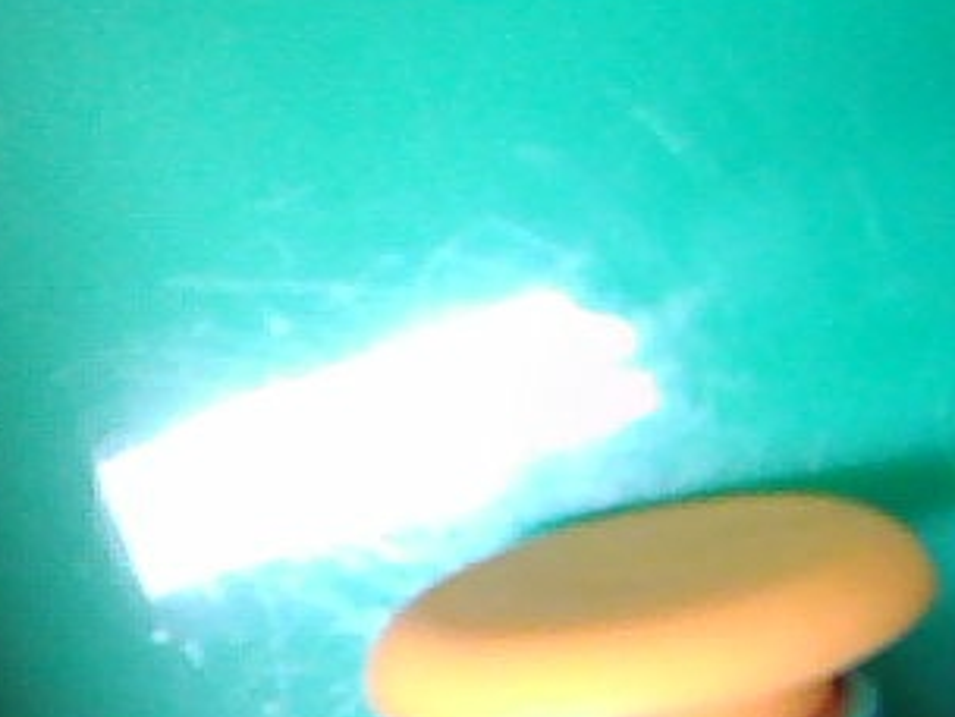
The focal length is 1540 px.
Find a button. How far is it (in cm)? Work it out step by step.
Position in the image: (661, 624)
Endpoints: (374, 706), (927, 602)
Size in pixels = √((927 - 374)² + (706 - 602)²) = 563 px
Physical size ≈ 3.8 cm
Distance from the camera = focal length · physical size / size in pixels = 1540 · 3.8 / 563 = 10.4 cm
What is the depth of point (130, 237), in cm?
12.1
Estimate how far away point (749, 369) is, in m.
0.12
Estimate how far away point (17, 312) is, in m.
0.12
